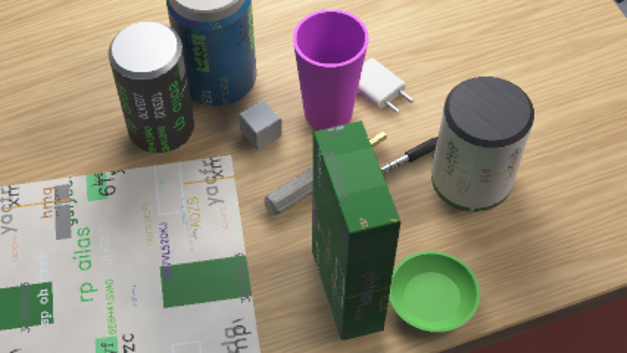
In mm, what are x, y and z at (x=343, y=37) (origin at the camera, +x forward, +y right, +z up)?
(933, 27, 128)

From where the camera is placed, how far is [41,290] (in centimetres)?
87.7

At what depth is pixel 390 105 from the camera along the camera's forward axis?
0.981 meters

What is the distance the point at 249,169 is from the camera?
950 millimetres

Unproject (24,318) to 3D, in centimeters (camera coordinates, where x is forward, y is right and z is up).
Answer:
(86.2, -25.7, -12.6)

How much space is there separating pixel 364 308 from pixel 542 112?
30.2 centimetres

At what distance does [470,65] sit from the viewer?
3.345 ft

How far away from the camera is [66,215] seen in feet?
3.020

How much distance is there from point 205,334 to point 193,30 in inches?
10.70

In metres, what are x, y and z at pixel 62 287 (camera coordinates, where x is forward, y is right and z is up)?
(0.879, -0.226, -0.100)

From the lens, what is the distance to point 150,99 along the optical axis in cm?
88.4

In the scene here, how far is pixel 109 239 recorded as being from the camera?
35.70 inches

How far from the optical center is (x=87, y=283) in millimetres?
882

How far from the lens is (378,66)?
1.000 meters
